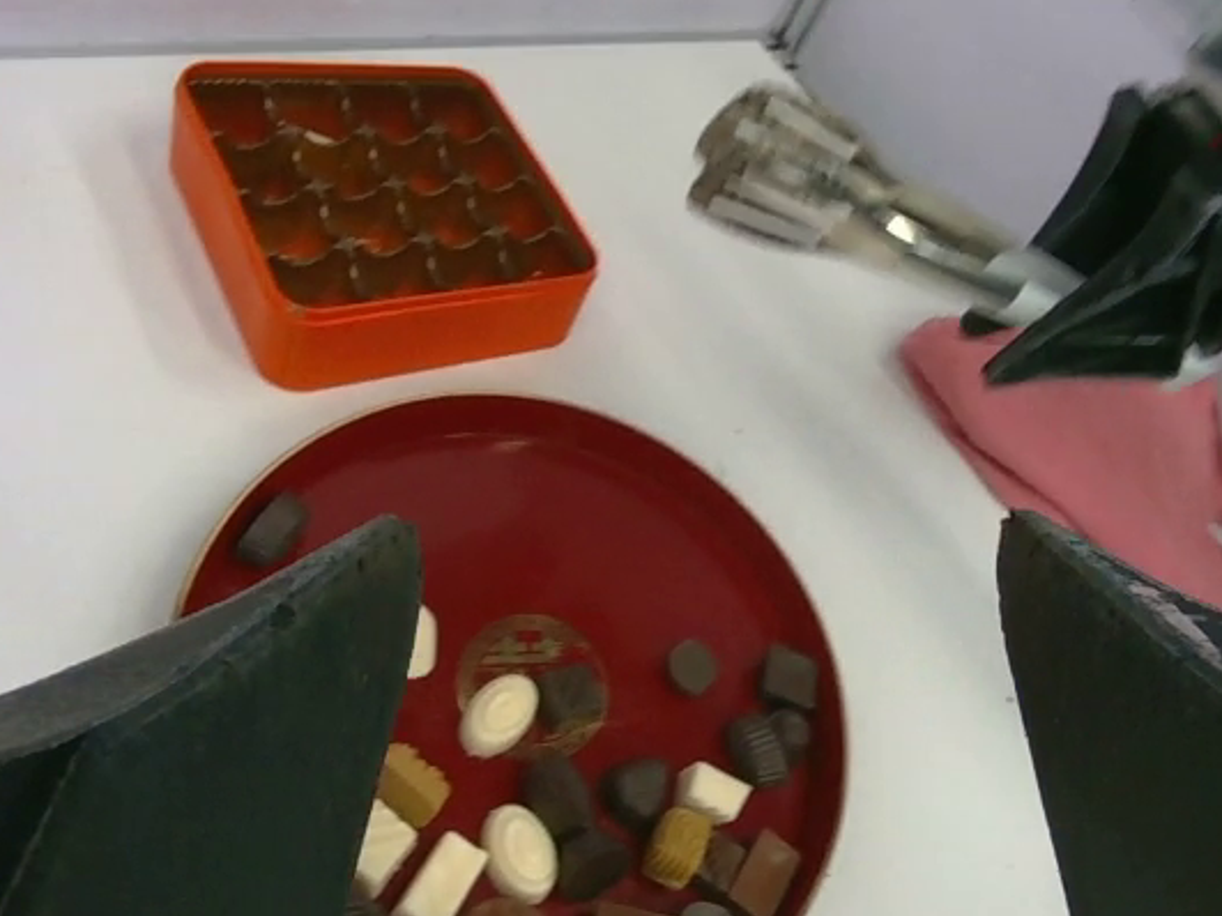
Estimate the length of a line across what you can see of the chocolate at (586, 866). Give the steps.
Real span ≈ 3.0 cm
Edges: (559, 895), (612, 841)
Apparent span = √((612 - 559)² + (895 - 841)²) = 76 px
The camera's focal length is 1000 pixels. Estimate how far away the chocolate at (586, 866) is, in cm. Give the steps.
Depth = focal length × real span / apparent span = 1000 × 3.0 / 76 = 39.5 cm
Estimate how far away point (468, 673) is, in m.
0.439
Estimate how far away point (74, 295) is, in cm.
47.2
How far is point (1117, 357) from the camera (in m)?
0.413
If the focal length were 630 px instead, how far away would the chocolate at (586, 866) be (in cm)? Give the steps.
Depth = focal length × real span / apparent span = 630 × 3.0 / 76 = 24.9 cm
